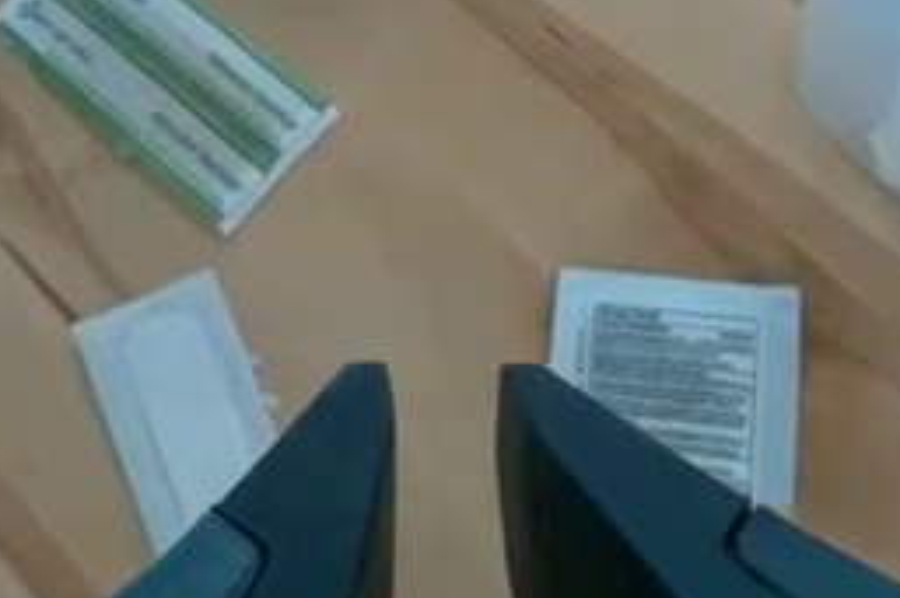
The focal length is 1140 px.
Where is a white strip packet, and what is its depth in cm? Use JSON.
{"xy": [166, 354], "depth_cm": 26.0}
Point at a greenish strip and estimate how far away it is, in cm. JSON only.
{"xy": [110, 26], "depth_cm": 28.4}
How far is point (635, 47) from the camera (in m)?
0.267
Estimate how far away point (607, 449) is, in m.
0.086
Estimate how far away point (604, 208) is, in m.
0.256
